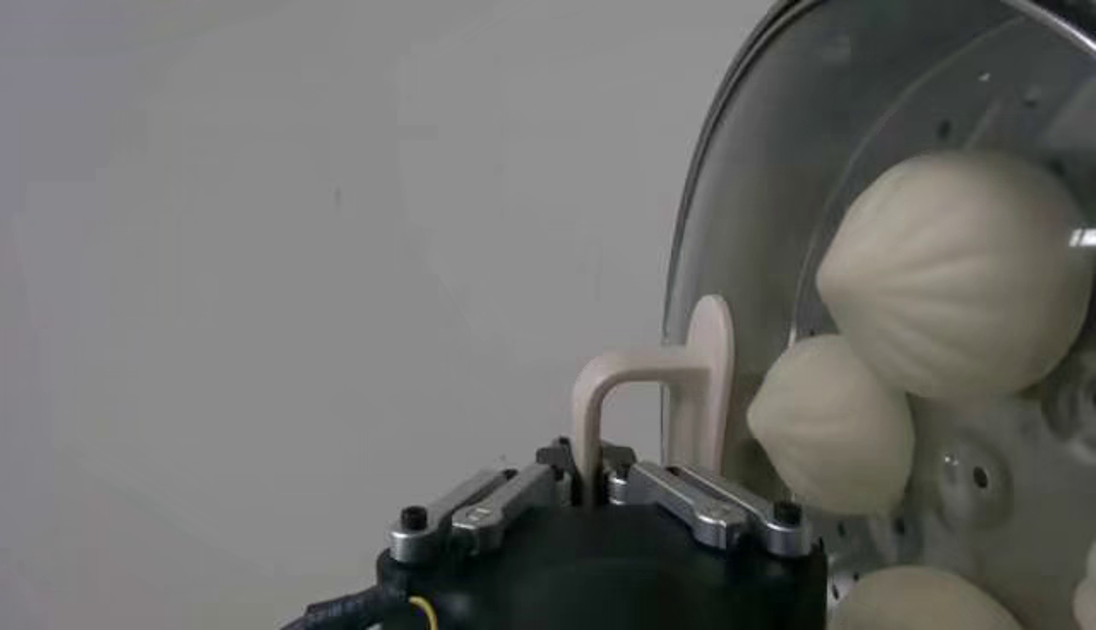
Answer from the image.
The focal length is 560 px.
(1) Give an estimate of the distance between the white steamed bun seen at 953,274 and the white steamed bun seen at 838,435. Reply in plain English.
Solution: A string stretched from the white steamed bun seen at 953,274 to the white steamed bun seen at 838,435 would measure 8.7 cm.
